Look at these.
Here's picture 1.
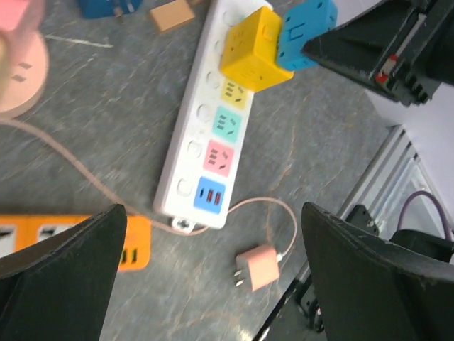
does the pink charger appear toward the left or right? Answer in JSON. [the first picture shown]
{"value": "left"}
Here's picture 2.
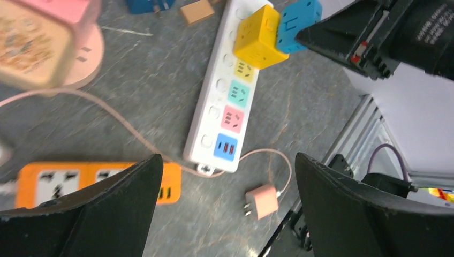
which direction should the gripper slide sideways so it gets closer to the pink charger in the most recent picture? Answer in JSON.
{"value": "left"}
